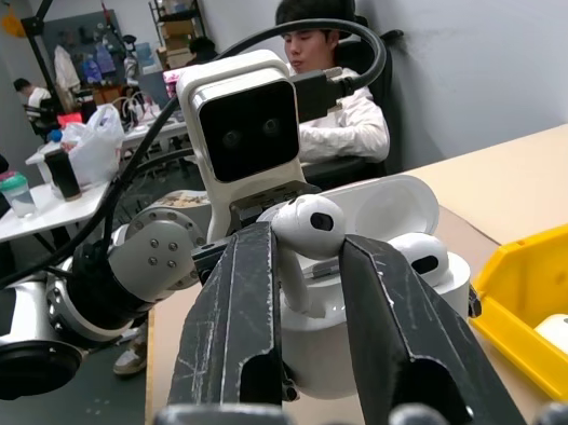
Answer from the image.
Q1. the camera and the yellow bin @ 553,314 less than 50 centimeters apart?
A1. Yes.

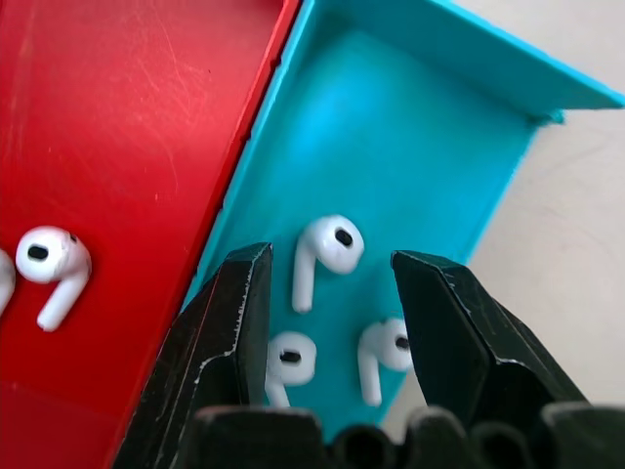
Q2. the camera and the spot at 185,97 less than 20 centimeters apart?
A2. Yes.

